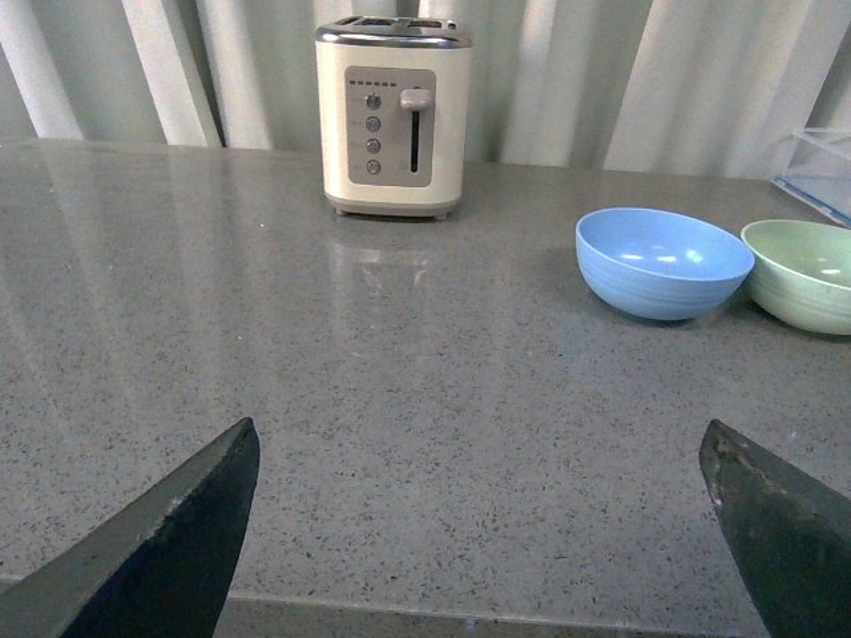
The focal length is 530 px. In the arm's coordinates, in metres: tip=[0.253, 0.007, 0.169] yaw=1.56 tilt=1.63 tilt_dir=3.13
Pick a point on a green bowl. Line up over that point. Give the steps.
Green bowl: pixel (799, 279)
Spot straight below the gripper: below the picture
Error right in the picture ≈ 0.269 m
Error up in the picture ≈ 0.278 m
Picture right, in the arm's axes = (cos(yaw), sin(yaw)) = (cos(1.56), sin(1.56)) = (0.011, 1.000)
Picture up, in the arm's axes = (-sin(yaw), cos(yaw)) = (-1.000, 0.011)
Move = error right * picture right + error up * picture up = 0.269 * (0.011, 1.000) + 0.278 * (-1.000, 0.011) = (-0.275, 0.272) m
Goal = tip + move = (0.253, 0.007) + (-0.275, 0.272) = (-0.022, 0.279) m
Length of the move = sqrt((-0.275)^2 + 0.272^2) = 0.387 m
Lined up already (within 0.02 m)? 0.387 >= 0.02, so no
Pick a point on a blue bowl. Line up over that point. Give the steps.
Blue bowl: pixel (666, 279)
Spot straight below the gripper: below the picture
Error right in the picture ≈ 0.159 m
Error up in the picture ≈ 0.257 m
Picture right, in the arm's axes = (cos(yaw), sin(yaw)) = (cos(1.56), sin(1.56)) = (0.011, 1.000)
Picture up, in the arm's axes = (-sin(yaw), cos(yaw)) = (-1.000, 0.011)
Move = error right * picture right + error up * picture up = 0.159 * (0.011, 1.000) + 0.257 * (-1.000, 0.011) = (-0.255, 0.162) m
Goal = tip + move = (0.253, 0.007) + (-0.255, 0.162) = (-0.002, 0.169) m
Length of the move = sqrt((-0.255)^2 + 0.162^2) = 0.302 m
Lined up already (within 0.02 m)? 0.302 >= 0.02, so no
